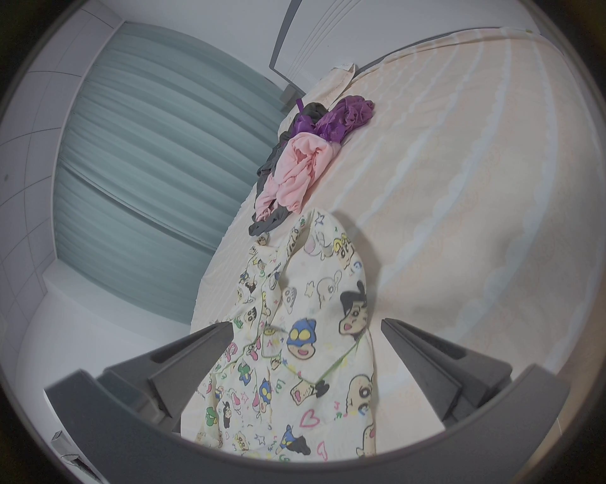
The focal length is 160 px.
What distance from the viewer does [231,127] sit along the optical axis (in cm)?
120.7

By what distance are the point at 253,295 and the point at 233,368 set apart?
0.567ft

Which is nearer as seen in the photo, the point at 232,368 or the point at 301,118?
the point at 232,368

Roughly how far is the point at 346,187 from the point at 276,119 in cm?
157.2

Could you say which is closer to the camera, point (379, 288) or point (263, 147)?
point (379, 288)

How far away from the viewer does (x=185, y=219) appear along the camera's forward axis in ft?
4.759

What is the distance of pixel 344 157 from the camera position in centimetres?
30.8

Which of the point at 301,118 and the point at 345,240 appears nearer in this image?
the point at 345,240

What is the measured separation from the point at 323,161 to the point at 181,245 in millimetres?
1852

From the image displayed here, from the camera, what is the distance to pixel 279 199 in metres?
0.354

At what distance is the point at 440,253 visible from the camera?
112mm

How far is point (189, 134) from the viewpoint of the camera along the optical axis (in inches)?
43.44

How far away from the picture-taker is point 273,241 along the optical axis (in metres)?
0.396

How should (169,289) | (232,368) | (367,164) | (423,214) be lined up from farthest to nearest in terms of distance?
(169,289)
(232,368)
(367,164)
(423,214)

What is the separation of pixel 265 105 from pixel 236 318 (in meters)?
1.719

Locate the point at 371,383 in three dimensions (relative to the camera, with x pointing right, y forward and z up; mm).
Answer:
(59, 106, -120)

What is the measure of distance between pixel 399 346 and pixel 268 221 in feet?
1.373

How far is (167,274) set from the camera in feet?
5.406

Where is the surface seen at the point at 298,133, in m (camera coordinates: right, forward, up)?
(-0.009, 0.357, 0.270)

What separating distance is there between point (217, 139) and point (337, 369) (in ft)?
5.583

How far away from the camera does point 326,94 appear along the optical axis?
562 millimetres

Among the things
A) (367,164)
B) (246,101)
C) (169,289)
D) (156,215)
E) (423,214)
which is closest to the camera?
(423,214)

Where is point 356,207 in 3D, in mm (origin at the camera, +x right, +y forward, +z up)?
(77, 223, 50)
